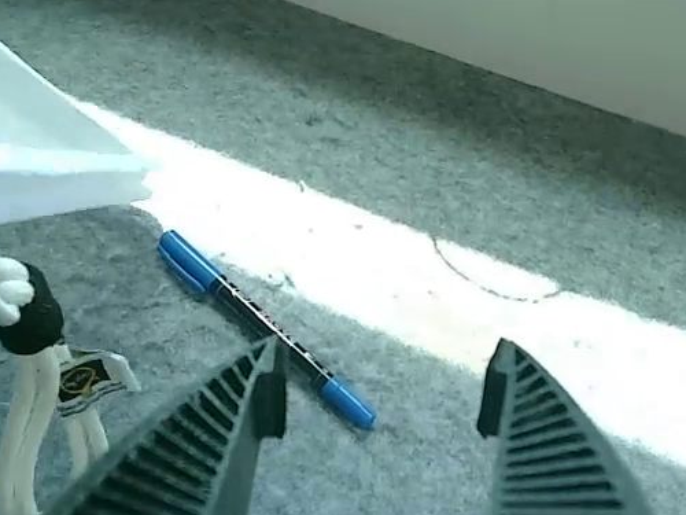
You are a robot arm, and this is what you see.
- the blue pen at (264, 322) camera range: 29.0 cm.
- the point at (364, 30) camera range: 49.3 cm.
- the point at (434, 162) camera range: 40.1 cm.
